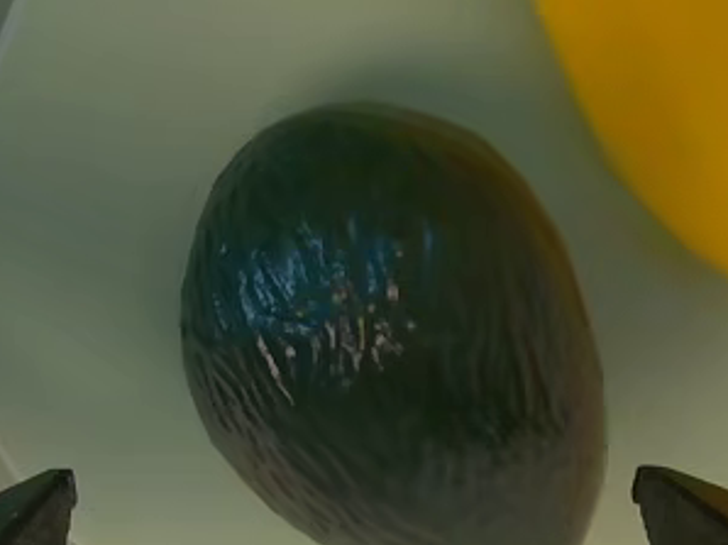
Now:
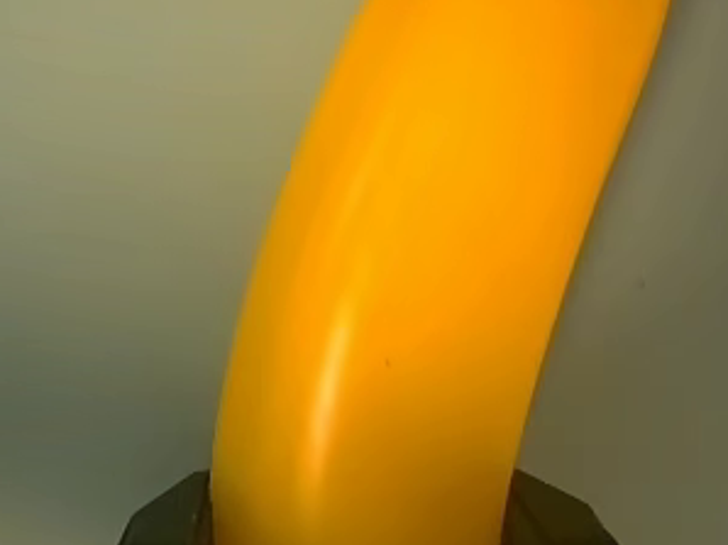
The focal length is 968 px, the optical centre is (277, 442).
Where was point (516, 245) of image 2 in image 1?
out of view
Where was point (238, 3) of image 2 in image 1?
out of view
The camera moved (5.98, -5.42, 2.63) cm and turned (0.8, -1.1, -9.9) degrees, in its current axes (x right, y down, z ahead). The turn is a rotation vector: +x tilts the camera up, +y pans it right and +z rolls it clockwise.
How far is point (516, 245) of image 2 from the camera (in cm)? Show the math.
In image 1: out of view, so can't triangulate
Estimated depth ≈ 10.3 cm
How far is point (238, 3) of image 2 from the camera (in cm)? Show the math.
In image 1: out of view, so can't triangulate
Estimated depth ≈ 11.6 cm
